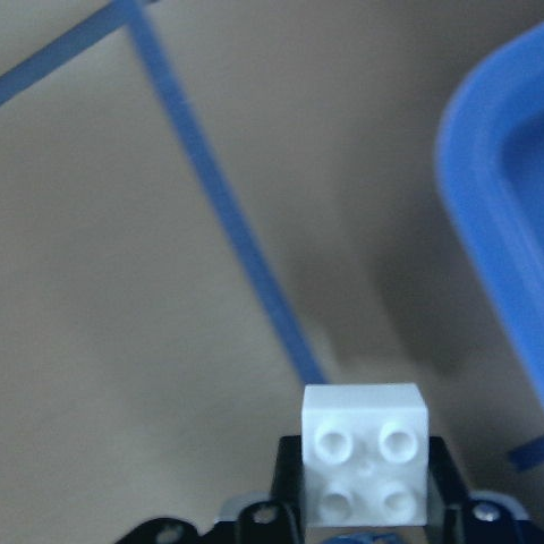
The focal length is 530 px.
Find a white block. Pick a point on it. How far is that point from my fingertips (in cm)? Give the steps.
Where the fingertips would meet: pixel (366, 462), depth ≈ 16.0 cm
White block: pixel (364, 431), depth ≈ 13.1 cm
Forward = object depth - fingertip depth = 13.1 - 16.0 = -2.9 cm
Right of the fingertips ≈ -0.3 cm
Down from the fingertips ≈ -1.8 cm
Distance = √(forward² + right² + down²) = √((-2.9)² + (-0.3)² + (-1.8)²) = 3.4 cm
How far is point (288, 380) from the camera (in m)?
0.23
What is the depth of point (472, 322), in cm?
22.0
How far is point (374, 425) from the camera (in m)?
0.13
